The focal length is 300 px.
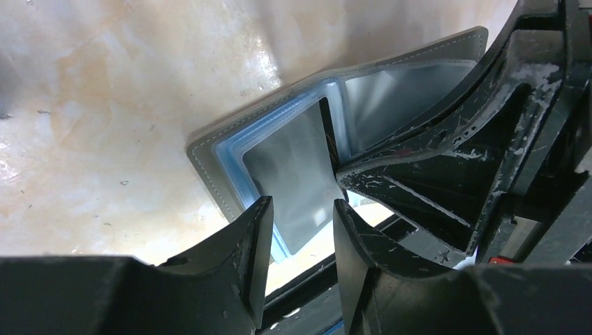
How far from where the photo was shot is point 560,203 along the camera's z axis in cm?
9.3

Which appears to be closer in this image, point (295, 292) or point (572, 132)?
point (572, 132)

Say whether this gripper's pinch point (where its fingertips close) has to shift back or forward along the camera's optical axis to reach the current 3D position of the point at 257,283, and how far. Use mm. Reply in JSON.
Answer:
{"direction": "back", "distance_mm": 49}

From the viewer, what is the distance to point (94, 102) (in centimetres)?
11.2

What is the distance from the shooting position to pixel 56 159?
0.378ft

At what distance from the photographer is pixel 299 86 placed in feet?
0.48

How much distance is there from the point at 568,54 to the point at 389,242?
0.07 meters

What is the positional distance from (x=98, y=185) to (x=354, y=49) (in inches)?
5.33

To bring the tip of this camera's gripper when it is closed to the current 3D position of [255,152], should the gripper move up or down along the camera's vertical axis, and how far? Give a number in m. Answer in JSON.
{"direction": "up", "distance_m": 0.027}

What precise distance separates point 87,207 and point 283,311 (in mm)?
173

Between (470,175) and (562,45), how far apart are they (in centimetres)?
5.8

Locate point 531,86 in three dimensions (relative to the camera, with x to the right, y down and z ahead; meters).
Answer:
(0.059, -0.021, 0.076)

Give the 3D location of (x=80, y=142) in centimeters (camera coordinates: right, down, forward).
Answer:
(-8.6, -1.0, 11.6)

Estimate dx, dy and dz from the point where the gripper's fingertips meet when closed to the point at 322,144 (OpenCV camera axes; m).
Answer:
(0.012, -0.032, 0.017)

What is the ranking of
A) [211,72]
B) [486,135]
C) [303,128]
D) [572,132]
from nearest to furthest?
[572,132], [486,135], [211,72], [303,128]

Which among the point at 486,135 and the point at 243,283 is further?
the point at 486,135

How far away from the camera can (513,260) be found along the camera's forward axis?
12.0 centimetres

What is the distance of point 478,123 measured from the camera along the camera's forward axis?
95mm

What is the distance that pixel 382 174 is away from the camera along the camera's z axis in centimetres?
15.4

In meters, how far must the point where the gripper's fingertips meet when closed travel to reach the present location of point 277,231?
0.03

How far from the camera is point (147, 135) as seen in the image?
5.00 inches

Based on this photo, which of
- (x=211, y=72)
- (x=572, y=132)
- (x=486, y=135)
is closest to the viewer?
(x=572, y=132)

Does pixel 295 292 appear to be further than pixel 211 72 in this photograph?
Yes

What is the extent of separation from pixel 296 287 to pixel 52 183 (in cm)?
18.0

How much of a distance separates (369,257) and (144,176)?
10.7 centimetres

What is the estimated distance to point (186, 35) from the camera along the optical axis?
4.56 inches

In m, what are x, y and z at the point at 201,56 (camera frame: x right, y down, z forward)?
(-0.041, -0.045, 0.122)
